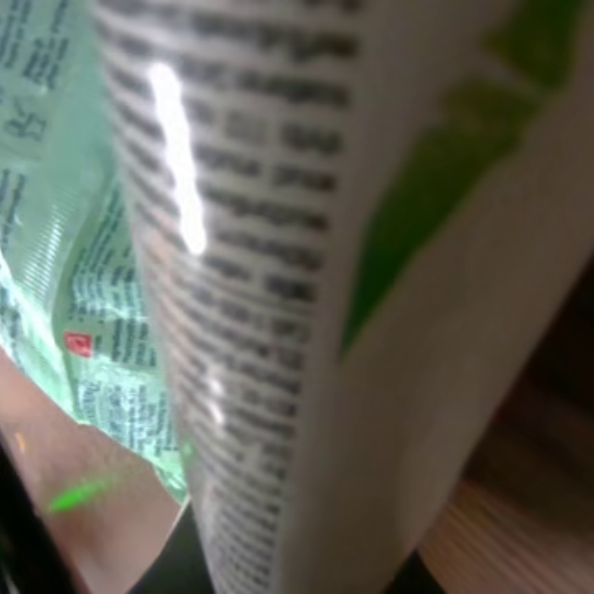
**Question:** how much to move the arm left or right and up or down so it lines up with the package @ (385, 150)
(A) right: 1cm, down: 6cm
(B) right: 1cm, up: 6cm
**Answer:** B

